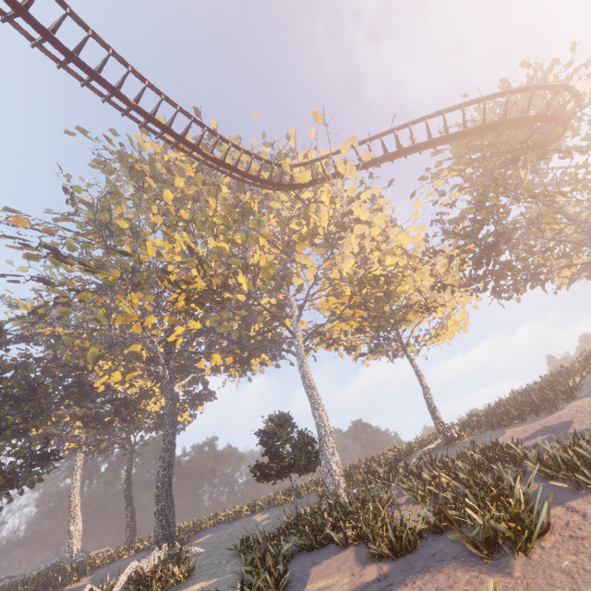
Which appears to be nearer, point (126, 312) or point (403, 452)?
point (126, 312)

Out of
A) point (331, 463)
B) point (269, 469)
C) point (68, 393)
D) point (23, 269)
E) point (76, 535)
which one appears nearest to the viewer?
point (331, 463)

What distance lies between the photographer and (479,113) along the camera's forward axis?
20.2 m

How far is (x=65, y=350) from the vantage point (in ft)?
95.0

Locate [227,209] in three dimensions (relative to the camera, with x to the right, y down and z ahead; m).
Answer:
(-4.67, -5.94, 20.31)

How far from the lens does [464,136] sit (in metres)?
16.8

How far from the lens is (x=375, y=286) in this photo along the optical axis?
24.2 metres

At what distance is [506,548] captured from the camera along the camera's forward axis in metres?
6.67

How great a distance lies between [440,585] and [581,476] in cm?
452

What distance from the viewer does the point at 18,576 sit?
32.8 metres

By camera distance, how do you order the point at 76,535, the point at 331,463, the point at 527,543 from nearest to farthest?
the point at 527,543 → the point at 331,463 → the point at 76,535

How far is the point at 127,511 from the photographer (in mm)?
33062

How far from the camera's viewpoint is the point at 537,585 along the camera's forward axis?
5383mm

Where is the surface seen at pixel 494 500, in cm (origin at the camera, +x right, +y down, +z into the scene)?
(527, 542, 783)

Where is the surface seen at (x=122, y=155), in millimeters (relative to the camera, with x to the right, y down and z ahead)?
(-17166, -13870, 29297)

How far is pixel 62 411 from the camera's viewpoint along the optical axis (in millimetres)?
34656

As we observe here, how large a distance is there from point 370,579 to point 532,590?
401 centimetres

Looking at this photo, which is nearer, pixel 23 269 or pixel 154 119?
pixel 154 119

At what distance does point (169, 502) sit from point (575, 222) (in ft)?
110

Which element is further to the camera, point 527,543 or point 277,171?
point 277,171

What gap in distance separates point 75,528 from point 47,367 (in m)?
18.9

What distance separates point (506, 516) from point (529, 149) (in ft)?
69.7

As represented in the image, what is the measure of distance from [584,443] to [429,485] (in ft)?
19.5
